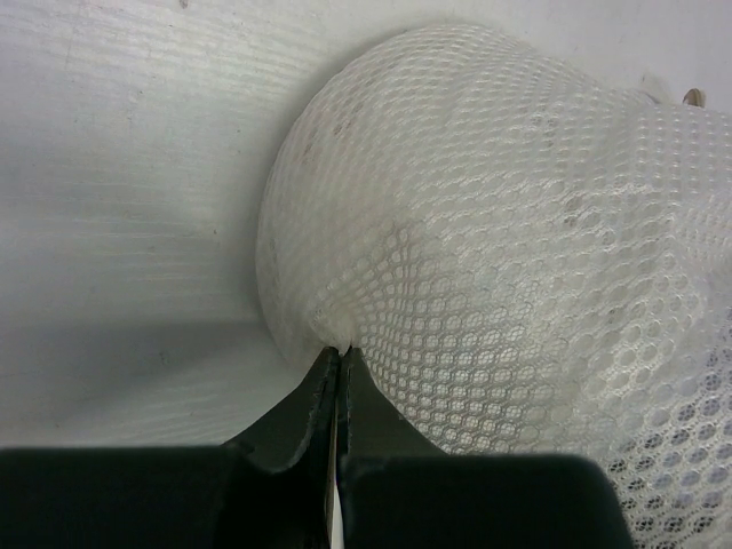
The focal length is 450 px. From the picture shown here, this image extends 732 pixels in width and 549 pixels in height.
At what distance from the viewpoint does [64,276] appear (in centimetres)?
12.0

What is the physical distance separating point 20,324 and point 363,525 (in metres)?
0.128

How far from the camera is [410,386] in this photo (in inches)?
4.08

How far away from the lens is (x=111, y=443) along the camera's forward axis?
143mm

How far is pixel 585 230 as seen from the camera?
3.56 inches

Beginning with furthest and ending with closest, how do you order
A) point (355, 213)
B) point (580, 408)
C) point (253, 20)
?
1. point (253, 20)
2. point (355, 213)
3. point (580, 408)

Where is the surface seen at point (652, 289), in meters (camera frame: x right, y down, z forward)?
(0.052, 0.002, 0.083)

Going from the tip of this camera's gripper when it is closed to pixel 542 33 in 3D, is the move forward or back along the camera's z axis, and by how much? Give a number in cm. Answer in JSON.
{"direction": "forward", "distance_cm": 5.2}

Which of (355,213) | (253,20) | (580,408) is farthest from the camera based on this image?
(253,20)

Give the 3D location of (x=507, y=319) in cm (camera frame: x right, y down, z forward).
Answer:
(2.7, 0.8, 9.0)

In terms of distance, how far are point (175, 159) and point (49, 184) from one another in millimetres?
31

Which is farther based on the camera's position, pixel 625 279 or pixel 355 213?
pixel 355 213

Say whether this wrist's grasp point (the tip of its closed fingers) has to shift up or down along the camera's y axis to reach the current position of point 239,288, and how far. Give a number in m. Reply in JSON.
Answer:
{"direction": "up", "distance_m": 0.021}

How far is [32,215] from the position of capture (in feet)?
0.364

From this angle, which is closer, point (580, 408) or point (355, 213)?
point (580, 408)

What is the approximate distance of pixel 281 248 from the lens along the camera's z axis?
0.122 meters

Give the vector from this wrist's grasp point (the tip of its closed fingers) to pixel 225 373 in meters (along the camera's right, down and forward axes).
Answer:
(-0.045, 0.010, 0.012)

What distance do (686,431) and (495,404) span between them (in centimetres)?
3.4

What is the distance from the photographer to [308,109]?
13.6cm

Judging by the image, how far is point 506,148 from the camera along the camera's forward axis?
10.2cm

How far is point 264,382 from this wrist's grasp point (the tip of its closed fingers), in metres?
0.045

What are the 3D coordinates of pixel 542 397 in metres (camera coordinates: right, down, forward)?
(0.034, 0.024, 0.088)

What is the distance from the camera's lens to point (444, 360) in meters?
0.097

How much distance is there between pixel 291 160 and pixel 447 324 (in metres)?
0.064

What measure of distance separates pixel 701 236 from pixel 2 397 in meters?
0.174

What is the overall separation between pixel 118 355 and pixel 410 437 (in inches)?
4.04

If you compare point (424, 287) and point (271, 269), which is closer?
point (424, 287)
